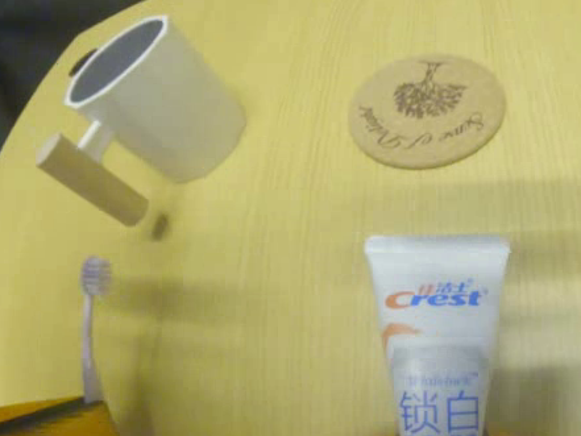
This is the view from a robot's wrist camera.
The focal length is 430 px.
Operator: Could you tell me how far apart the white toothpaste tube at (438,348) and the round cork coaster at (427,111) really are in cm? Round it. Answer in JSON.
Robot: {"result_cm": 16}
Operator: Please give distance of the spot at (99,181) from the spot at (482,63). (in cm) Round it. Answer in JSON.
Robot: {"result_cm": 22}
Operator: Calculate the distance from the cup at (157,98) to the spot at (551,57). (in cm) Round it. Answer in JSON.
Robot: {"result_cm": 22}
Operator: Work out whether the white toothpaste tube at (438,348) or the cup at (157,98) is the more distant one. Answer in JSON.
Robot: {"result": "cup"}
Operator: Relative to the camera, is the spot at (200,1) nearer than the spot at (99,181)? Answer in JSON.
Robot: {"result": false}
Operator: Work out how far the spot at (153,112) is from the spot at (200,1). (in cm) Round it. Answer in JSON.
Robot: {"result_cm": 32}
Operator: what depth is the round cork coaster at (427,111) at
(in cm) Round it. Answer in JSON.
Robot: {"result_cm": 21}
